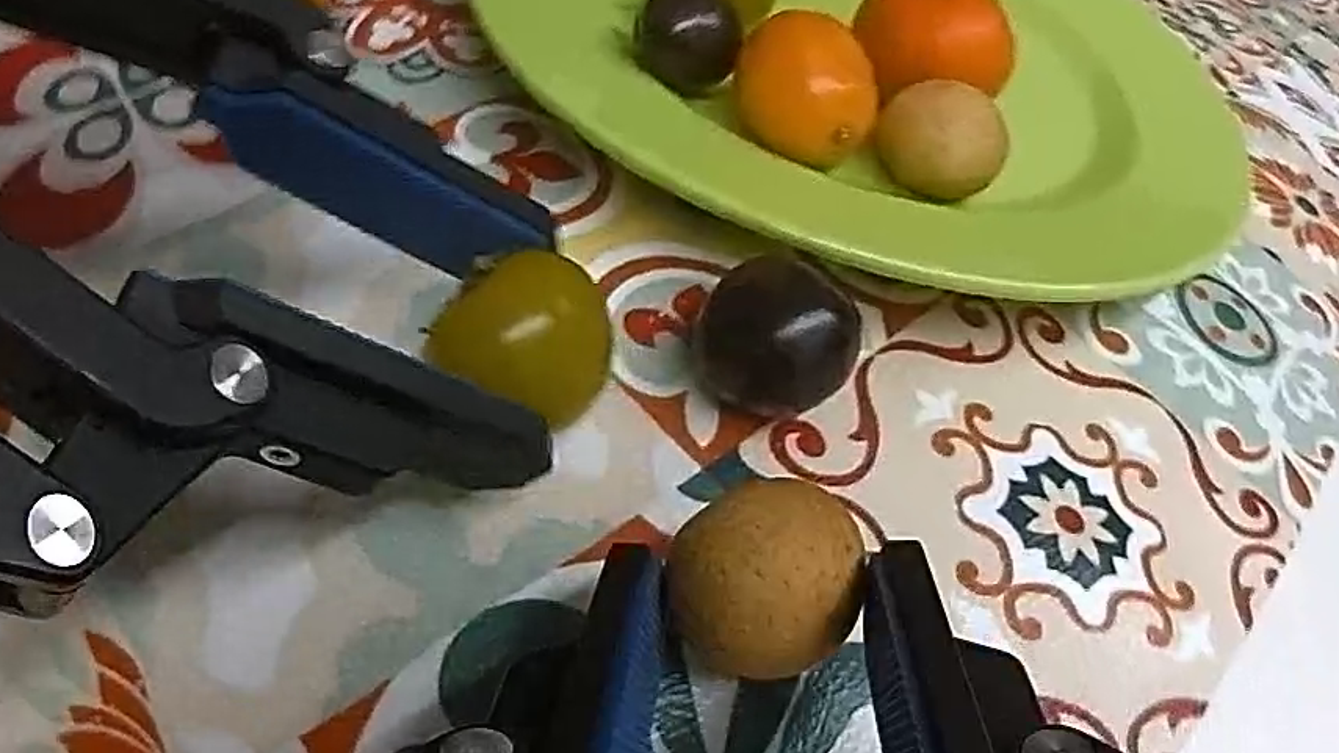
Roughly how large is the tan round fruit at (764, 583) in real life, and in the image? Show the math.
Real span ≈ 2.8 cm
Edges: (687, 647), (853, 511)
Apparent span = √((853 - 687)² + (647 - 511)²) = 215 px
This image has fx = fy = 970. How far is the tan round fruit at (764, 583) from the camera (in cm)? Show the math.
Distance from the camera = focal length · real span / apparent span = 970 · 2.8 / 215 = 12.6 cm
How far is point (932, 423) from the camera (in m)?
0.180
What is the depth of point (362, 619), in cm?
12.5
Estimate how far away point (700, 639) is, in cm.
12.1
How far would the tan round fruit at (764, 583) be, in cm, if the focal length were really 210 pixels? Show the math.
Distance from the camera = focal length · real span / apparent span = 210 · 2.8 / 215 = 2.7 cm
